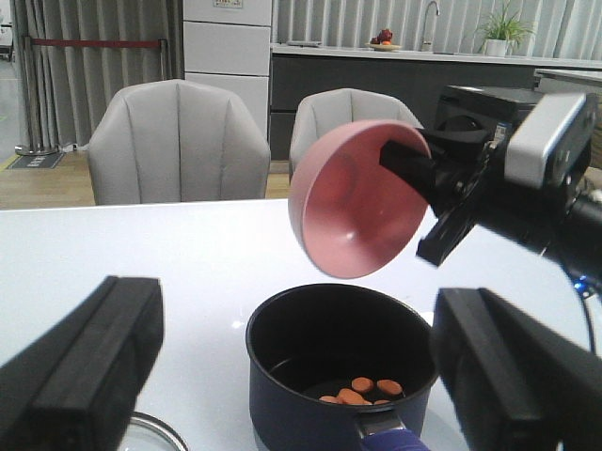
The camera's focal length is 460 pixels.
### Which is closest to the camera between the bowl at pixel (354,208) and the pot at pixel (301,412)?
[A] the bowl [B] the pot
B

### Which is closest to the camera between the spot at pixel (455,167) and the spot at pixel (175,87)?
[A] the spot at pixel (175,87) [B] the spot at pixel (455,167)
B

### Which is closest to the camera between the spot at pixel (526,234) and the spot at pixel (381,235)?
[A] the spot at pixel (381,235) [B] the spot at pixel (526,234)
B

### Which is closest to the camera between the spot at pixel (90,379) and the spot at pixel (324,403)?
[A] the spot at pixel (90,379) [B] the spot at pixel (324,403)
A

